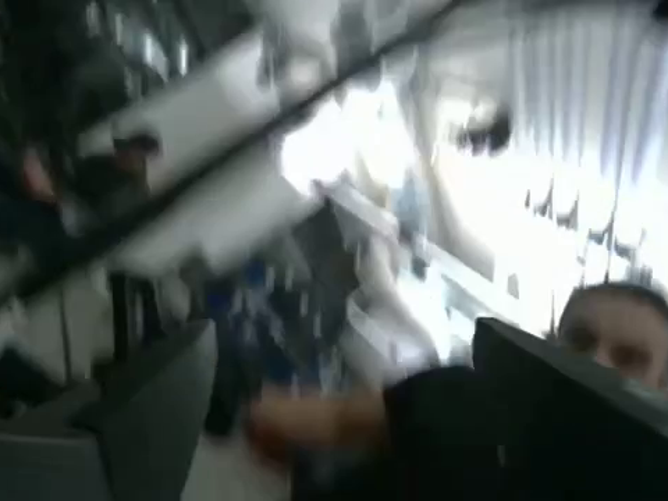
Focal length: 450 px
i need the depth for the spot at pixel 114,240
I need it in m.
About 0.671 metres.

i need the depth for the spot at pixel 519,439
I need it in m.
About 0.090 metres.

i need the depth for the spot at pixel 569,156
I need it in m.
About 2.372 metres.

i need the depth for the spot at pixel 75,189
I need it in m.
About 2.235 metres.

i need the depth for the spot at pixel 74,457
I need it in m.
About 0.050 metres.

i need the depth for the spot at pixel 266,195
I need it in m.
About 4.368 metres.

